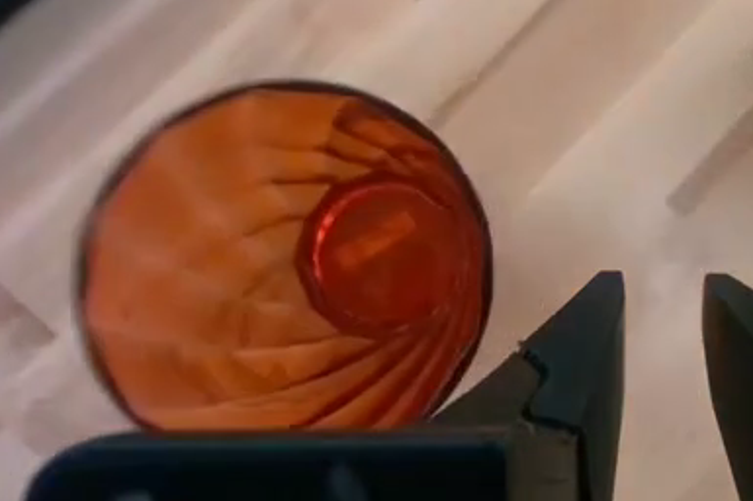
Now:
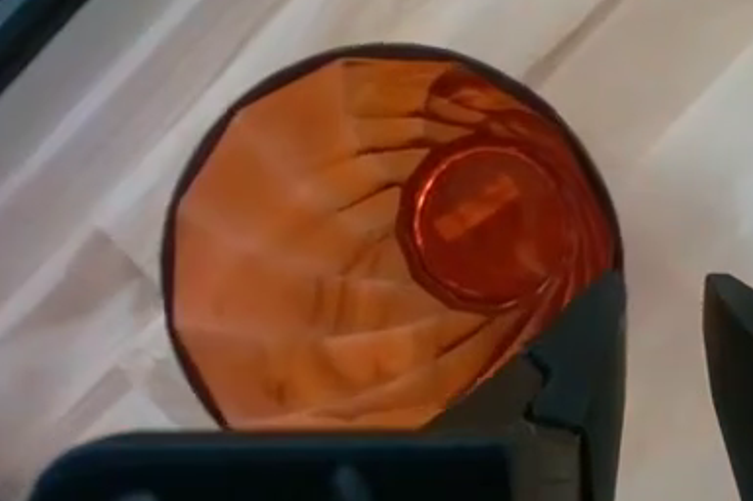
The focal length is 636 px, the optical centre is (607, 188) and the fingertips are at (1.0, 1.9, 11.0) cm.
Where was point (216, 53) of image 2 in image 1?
[122, 95]
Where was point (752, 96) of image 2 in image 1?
[624, 141]
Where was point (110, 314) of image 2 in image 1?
out of view
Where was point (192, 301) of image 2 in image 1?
[103, 306]
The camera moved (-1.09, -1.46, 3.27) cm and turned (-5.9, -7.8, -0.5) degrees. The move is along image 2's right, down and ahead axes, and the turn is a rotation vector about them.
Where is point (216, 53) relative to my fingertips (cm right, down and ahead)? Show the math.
Match in image 1: (122, 95)
Lens distortion: small, but the shift is too small to rely on once the turn is undone
Depth by eye ≈ 25.9 cm
Right of the camera ≈ -16.2 cm
Down from the camera ≈ -5.5 cm
Offset = (right, down, depth) - fingertips = (-16.2, -5.5, 25.9) - (1.0, 1.9, 11.0) = (-17.2, -7.4, 14.9) cm
If I closed now, would that point be between the fingertips? no
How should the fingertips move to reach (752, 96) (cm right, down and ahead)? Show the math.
Match in image 1: (624, 141)
Lens distortion: small
Corrected for the turn = (624, 141) rotated by (5.9, 7.8, 0.5) degrees = (713, 74)
Parallax in x = 713 - 752 = -39 px
Pixels from centre = 713 - 607 = 106 px
Depth = (focal length * move right - pixels from centre * move ahead) / parallax = (636 * (-1.09) - 106 * 3.27) / (-39) = (-693.24 - 346.62) / (-39) = -1039.86 / (-39) = 26.7 cm
Right of the camera = (x - centre x) * depth / focal length = (752 - 607) * 26.7 / 636 = 6.1 cm
Down from the camera = (y - centre y) * depth / focal length = (96 - 188) * 26.7 / 636 = -3.9 cm
Offset = (right, down, depth) - fingertips = (6.1, -3.9, 26.7) - (1.0, 1.9, 11.0) = (5.1, -5.8, 15.7) cm
If I closed now, would that point be between the fingertips? no
